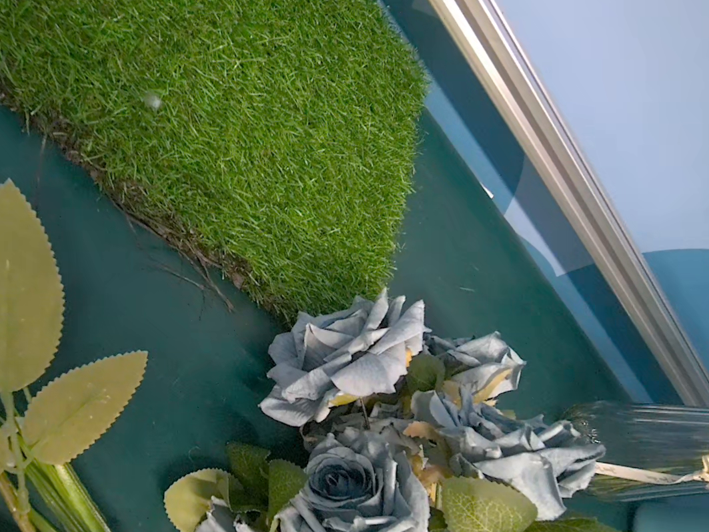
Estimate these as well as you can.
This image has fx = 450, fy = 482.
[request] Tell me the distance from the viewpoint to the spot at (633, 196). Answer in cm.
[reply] 56 cm
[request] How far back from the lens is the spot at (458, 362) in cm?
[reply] 31 cm
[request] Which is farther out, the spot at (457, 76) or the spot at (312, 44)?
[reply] The spot at (457, 76)
